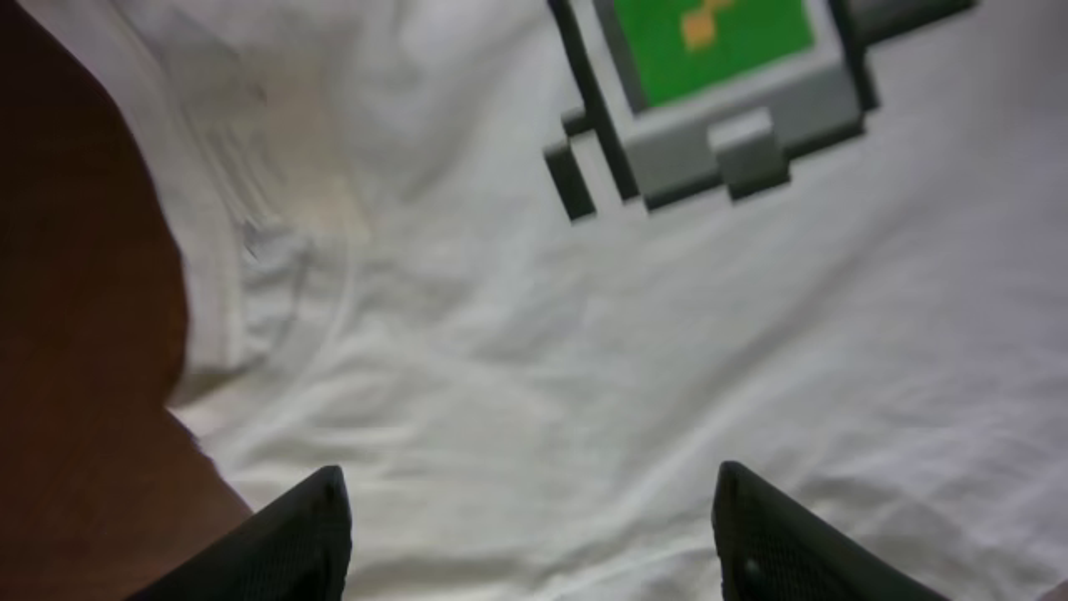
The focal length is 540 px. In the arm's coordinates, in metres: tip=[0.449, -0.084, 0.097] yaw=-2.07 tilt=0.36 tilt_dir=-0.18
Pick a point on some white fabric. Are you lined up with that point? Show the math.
White fabric: at (528, 366)
Spot straight below the gripper: (567, 363)
Error right in the image: about -0.015 m
Error up in the image: about -0.001 m
Image right, in the arm's axes = (cos(yaw), sin(yaw)) = (cos(-2.07), sin(-2.07)) = (-0.479, -0.878)
Image up, in the arm's axes = (-sin(yaw), cos(yaw)) = (0.878, -0.479)
Move = error right * image right + error up * image up = -0.015 * (-0.479, -0.878) + (-0.001) * (0.878, -0.479) = (0.006, 0.014) m
Target = tip + move = (0.449, -0.084) + (0.006, 0.014) = (0.455, -0.070) m
Distance to move = sqrt(0.006^2 + 0.014^2) = 0.015 m
Lined up (within 0.02 m)? 0.015 < 0.02, so yes
